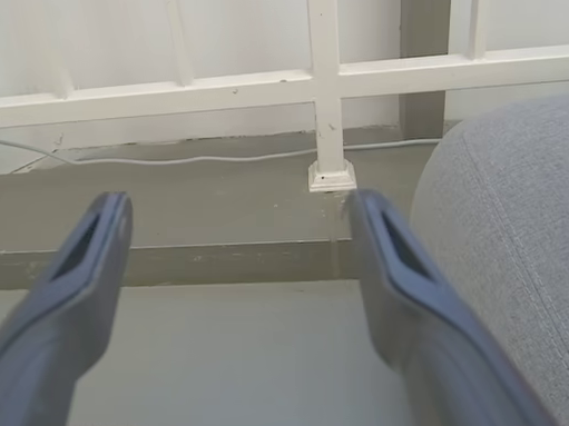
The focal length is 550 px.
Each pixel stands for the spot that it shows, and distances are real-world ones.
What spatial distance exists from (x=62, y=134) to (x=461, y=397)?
3.621ft

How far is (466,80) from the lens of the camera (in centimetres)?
75.4

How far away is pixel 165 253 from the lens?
77.1cm

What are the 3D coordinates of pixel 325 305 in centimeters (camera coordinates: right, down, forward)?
(5.4, 12.2, 75.5)

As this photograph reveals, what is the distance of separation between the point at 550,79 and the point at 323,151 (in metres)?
0.314

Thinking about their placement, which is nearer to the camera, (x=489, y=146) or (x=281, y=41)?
(x=489, y=146)

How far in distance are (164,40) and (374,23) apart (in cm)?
38.1

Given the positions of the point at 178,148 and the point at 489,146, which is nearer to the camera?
the point at 489,146

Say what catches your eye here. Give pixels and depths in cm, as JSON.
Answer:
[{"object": "white railing", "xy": [321, 80], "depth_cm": 75.6}]

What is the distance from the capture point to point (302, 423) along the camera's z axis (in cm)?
62.3

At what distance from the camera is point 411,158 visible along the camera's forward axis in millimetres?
905

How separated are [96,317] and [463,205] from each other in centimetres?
37.3

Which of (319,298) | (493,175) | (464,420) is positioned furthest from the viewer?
(319,298)

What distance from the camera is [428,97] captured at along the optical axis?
37.82 inches

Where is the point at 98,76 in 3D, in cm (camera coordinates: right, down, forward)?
(-36.1, -26.7, 101.7)

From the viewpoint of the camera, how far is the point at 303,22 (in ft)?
3.132

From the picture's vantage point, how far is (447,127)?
39.15 inches

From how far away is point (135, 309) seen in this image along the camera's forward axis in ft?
2.532
